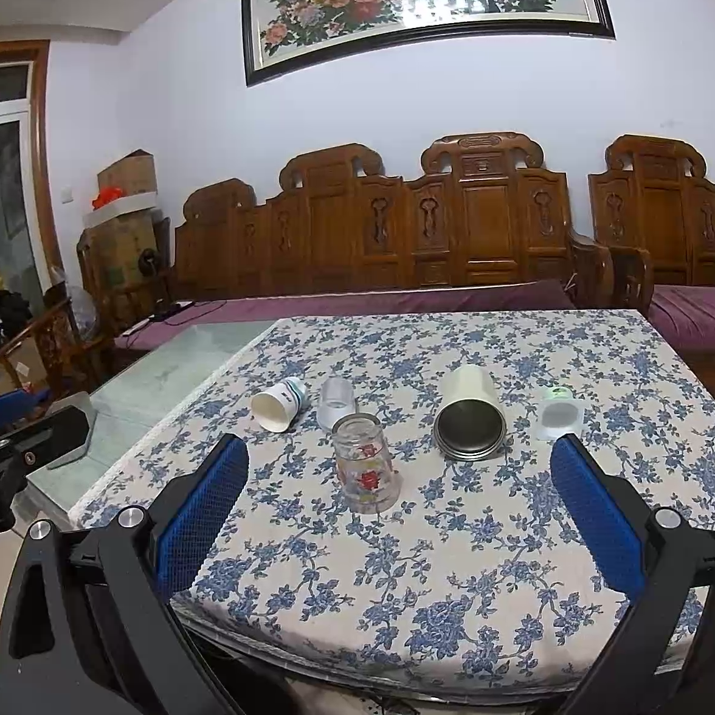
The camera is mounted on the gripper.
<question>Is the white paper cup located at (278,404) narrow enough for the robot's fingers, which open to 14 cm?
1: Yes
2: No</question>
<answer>1</answer>
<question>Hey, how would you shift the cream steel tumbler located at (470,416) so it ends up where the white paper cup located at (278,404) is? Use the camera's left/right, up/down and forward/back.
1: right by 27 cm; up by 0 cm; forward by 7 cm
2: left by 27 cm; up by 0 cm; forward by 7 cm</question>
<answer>2</answer>
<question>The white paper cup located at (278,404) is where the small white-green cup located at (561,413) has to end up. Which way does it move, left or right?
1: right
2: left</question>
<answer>2</answer>
